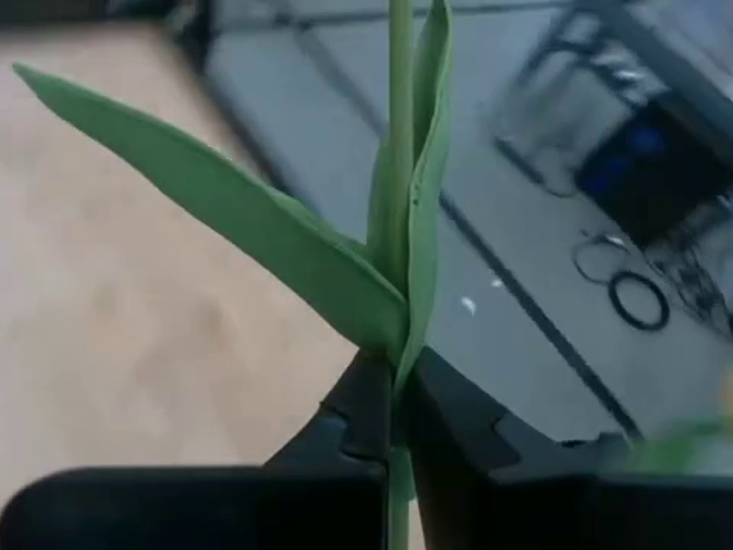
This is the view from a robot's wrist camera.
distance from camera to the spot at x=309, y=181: 1.721 m
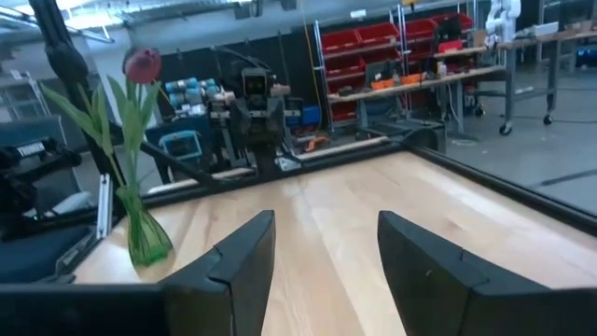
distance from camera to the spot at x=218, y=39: 4.673 m
